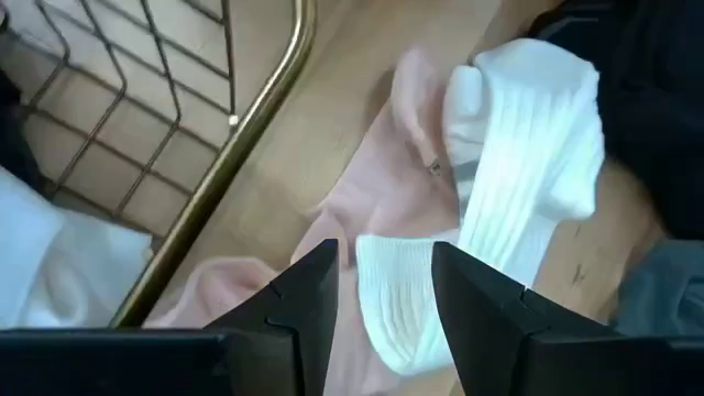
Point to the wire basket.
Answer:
[165, 122]

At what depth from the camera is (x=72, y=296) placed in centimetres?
15.1

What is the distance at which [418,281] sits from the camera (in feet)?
0.552

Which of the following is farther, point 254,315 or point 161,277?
point 161,277

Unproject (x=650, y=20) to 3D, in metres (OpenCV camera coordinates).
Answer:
(0.167, -0.102, 0.199)

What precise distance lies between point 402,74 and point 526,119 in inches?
2.49

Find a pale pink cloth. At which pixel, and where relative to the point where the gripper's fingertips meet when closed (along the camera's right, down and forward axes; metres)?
[373,198], offset (0.000, -0.021, 0.087)

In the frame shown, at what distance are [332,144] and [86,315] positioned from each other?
13.7 centimetres

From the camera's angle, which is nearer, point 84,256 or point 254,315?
point 254,315

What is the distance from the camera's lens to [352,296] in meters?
0.185

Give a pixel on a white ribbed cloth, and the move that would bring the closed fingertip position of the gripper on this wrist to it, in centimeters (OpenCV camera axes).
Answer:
(517, 165), offset (6.1, -3.5, 4.6)

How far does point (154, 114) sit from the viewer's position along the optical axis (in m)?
0.175

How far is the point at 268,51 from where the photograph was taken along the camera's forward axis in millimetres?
187

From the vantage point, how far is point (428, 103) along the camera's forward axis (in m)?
0.181

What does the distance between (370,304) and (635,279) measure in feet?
0.554

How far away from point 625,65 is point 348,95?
5.85 inches

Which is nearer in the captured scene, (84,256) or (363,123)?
(84,256)

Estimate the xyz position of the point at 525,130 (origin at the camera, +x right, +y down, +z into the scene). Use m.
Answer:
(0.075, -0.031, 0.156)

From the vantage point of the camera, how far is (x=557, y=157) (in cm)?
15.7

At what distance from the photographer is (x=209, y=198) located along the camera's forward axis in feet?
0.587
